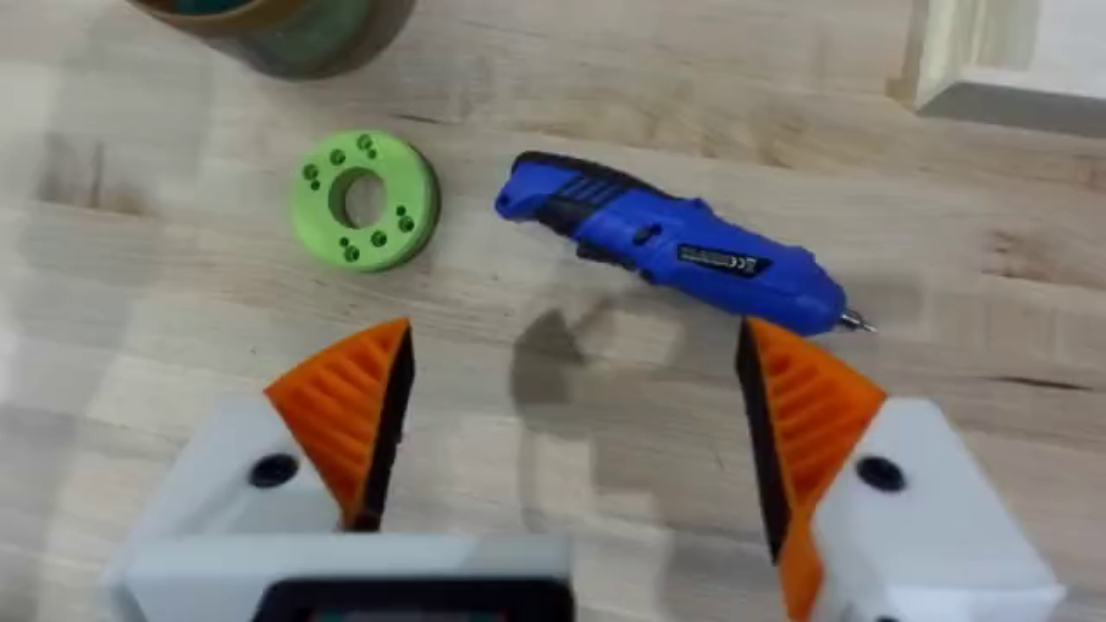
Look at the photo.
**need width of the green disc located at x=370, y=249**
Close to 3.5 in.

